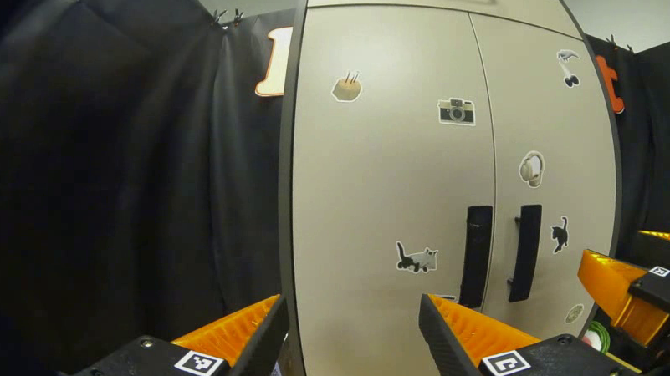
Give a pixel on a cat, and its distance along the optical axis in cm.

column 416, row 258, 30.4 cm

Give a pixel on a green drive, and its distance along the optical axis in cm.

There isn't a green drive in this view.

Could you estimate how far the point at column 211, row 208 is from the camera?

78.8 cm

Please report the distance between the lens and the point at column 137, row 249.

47.3 cm

